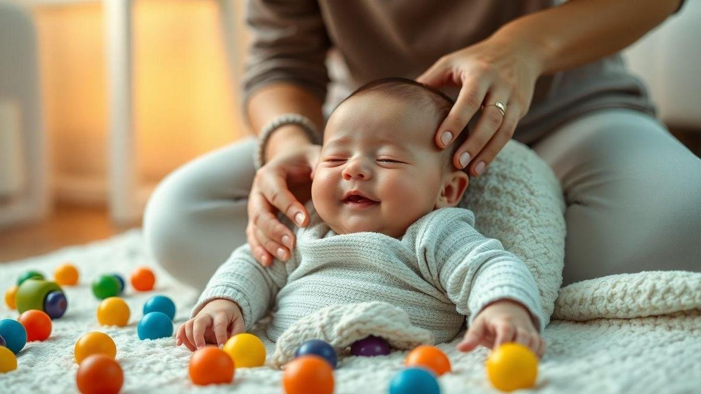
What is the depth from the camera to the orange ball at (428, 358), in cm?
124.6
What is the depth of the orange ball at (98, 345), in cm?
131.3
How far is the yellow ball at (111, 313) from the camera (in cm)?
144.6
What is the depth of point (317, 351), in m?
1.264
